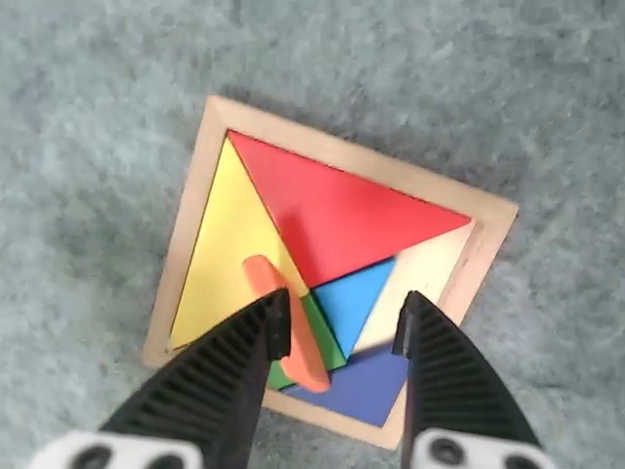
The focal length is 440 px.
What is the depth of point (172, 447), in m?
0.07
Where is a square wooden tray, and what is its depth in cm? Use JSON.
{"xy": [372, 169], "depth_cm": 16.2}
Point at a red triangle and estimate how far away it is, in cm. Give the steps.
Pixel: (332, 211)
Endpoints: (310, 286), (350, 174)
Size in pixels = √((350 - 310)² + (286 - 174)²) = 119 px
Real size ≈ 4.7 cm
Distance from the camera = focal length · real size / size in pixels = 440 · 4.7 / 119 = 17.4 cm
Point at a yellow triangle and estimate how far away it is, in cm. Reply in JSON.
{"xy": [229, 245], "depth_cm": 17.4}
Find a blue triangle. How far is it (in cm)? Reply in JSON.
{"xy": [352, 297], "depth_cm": 17.7}
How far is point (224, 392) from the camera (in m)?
0.09
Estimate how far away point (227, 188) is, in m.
0.17
